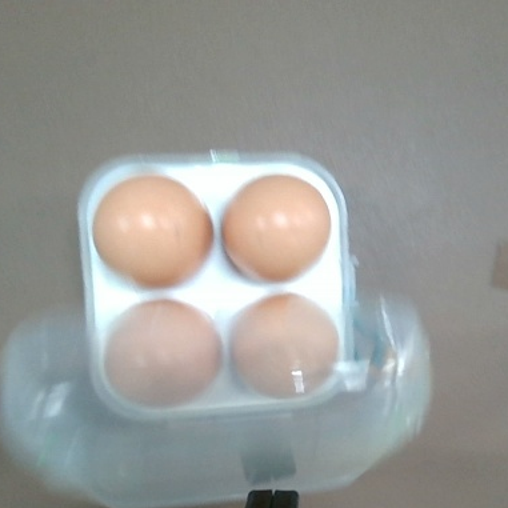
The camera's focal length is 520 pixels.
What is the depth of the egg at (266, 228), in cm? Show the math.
Physical size ~ 3.9 cm
Edge pixels: (223, 228), (330, 228)
Apparent size = 330 - 223 = 107 px
Distance = focal length * physical size / apparent size = 520 * 3.9 / 107 = 19.0 cm
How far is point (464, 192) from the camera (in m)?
0.251
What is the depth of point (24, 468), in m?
0.224
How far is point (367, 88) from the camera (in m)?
0.240
